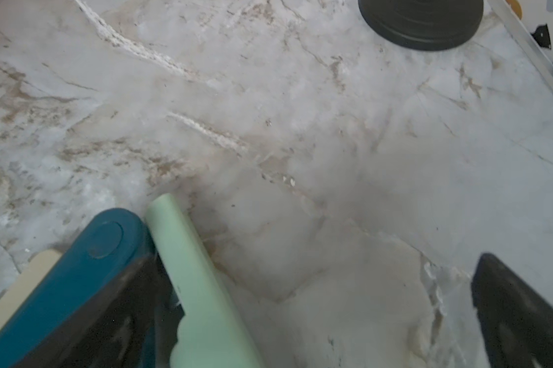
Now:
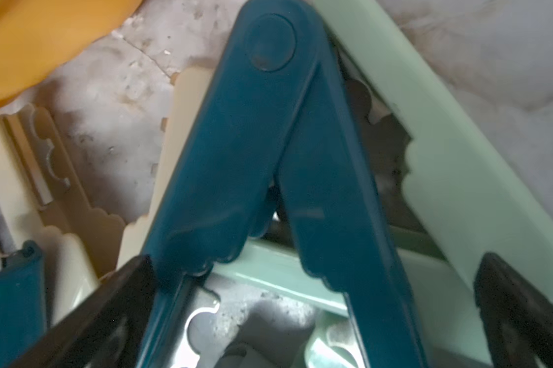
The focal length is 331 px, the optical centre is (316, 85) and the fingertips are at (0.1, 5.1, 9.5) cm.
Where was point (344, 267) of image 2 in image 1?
out of view
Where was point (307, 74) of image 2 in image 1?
[120, 262]
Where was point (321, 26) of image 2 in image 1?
[145, 233]
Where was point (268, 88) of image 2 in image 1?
[91, 269]
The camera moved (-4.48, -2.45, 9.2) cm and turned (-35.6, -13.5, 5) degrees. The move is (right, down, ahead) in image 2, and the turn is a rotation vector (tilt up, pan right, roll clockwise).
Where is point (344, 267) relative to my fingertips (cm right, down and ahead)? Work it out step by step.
Same point in image 1: out of view, so can't triangulate
Depth ≈ 9.1 cm
Right of the camera ≈ 0.8 cm
Down from the camera ≈ 4.7 cm
Offset = (right, down, depth) - fingertips = (0.8, 4.7, 9.1) - (0.1, 5.1, 9.5) = (0.7, -0.4, -0.4) cm
If I closed now, would that point be between the fingertips? yes
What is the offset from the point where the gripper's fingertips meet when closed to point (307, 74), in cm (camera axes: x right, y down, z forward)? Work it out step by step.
Same point in image 1: (120, 262)
Lens distortion: small, but non-square pixels can throw off triangulation
Depth ≈ 9.6 cm
Right of the camera = (x - centre x) * depth / focal length = (307 - 316) * 9.6 / 331 = -0.3 cm
Down from the camera = (y - centre y) * depth / focal length = (74 - 85) * 9.6 / 331 = -0.3 cm
Offset = (right, down, depth) - fingertips = (-0.3, -0.3, 9.6) - (0.1, 5.1, 9.5) = (-0.4, -5.4, 0.1) cm
If I closed now, would that point be between the fingertips? no
